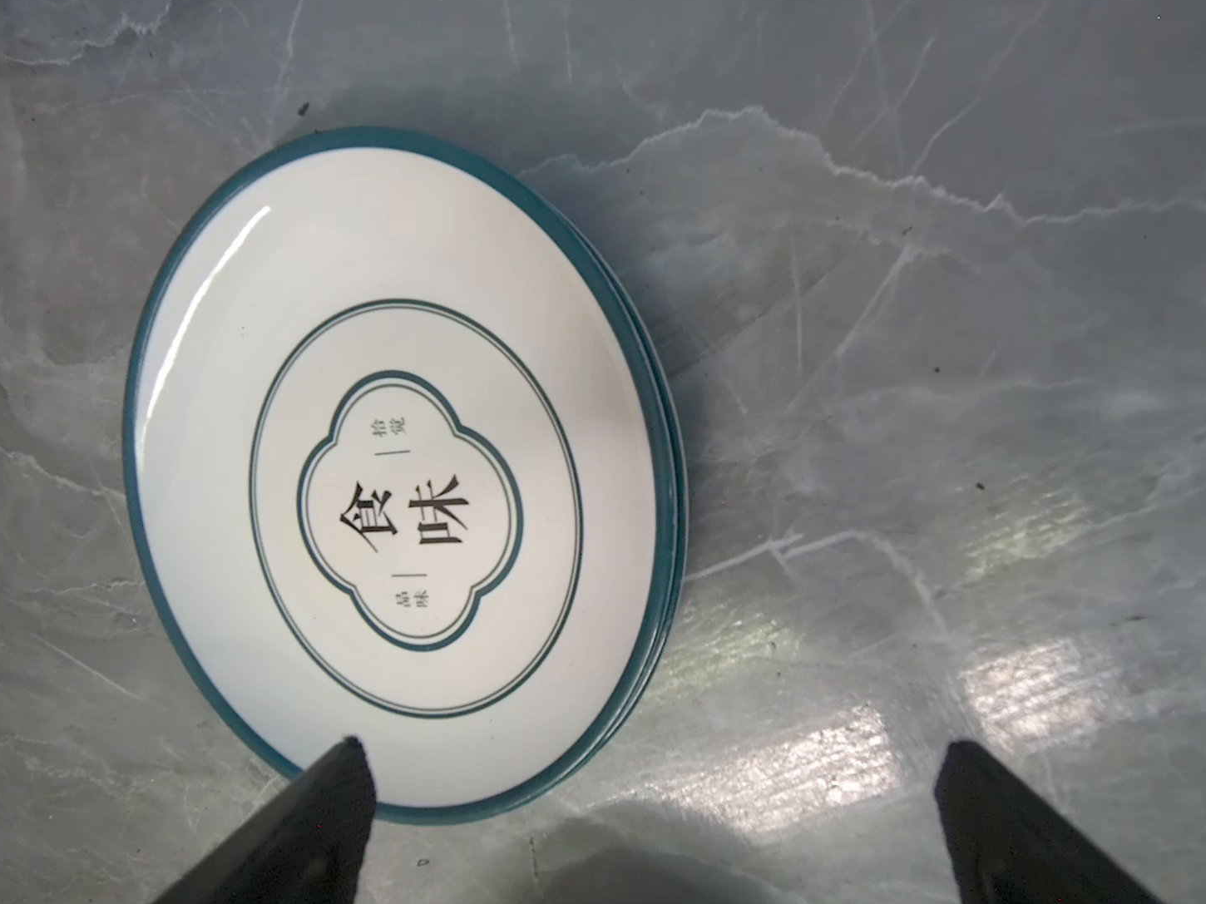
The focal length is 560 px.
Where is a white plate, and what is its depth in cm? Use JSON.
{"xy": [402, 447], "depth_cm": 16.4}
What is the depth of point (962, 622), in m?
0.141
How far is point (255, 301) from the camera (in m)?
0.165
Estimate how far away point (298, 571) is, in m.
0.180
